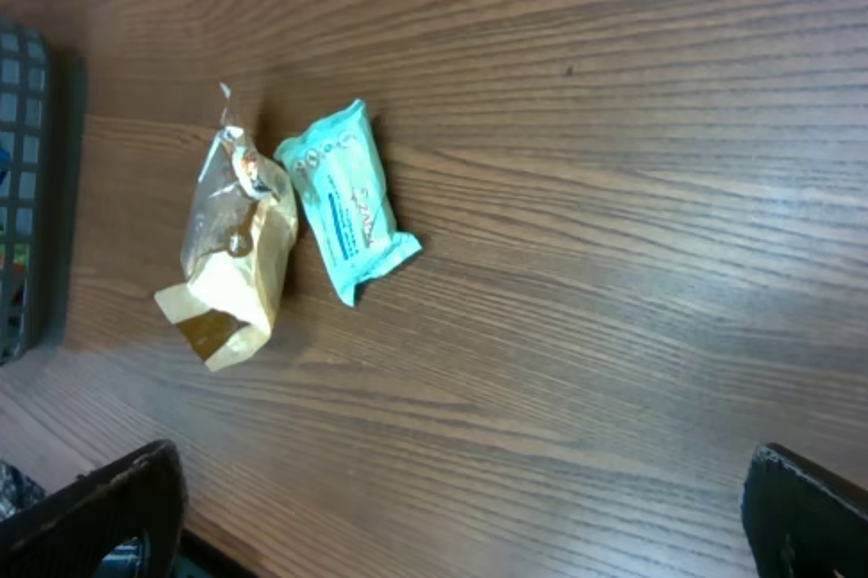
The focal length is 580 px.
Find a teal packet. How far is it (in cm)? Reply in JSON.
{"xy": [329, 157], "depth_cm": 40.4}
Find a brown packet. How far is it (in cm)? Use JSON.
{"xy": [222, 307], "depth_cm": 41.5}
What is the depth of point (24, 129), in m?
0.563
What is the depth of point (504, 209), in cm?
37.5
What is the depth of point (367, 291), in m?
0.430
